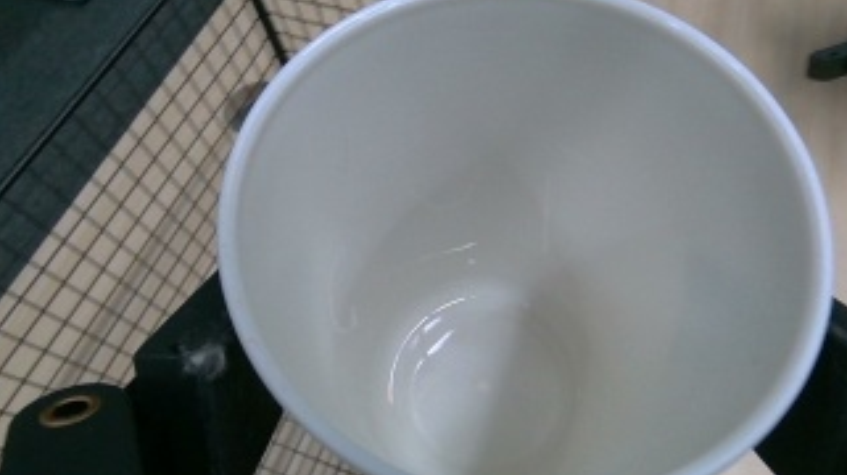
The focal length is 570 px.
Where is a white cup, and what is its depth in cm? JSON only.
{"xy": [521, 254], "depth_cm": 12.1}
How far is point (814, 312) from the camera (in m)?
0.057
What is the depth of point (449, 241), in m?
0.117
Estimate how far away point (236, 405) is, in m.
0.071
